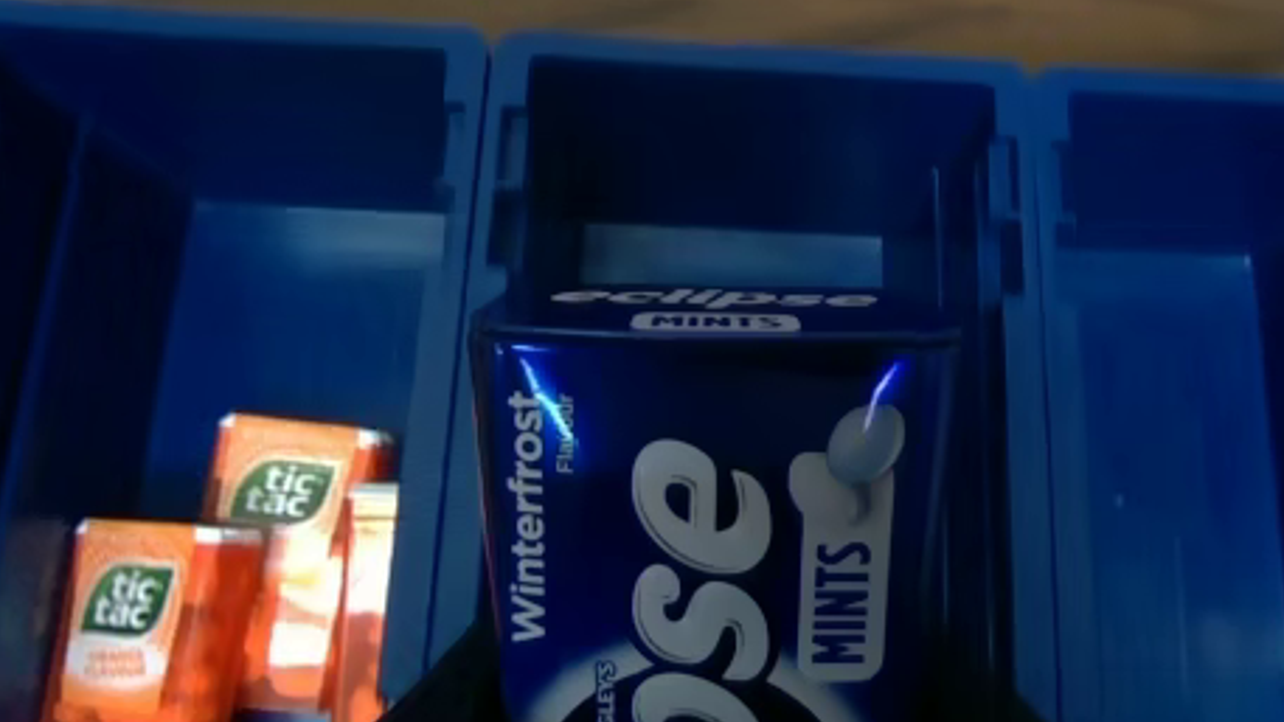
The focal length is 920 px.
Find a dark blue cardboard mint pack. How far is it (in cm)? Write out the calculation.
Position in the image: (723, 574)
Edges: (486, 557), (935, 553)
Size in the image = √((935 - 486)² + (557 - 553)²) = 449 px
Real size ≈ 3.5 cm
Distance from the camera = focal length · real size / size in the image = 920 · 3.5 / 449 = 7.2 cm
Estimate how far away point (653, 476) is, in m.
0.069
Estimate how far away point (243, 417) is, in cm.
20.4
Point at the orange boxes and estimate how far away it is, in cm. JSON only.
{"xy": [206, 574], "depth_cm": 18.3}
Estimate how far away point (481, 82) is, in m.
0.161
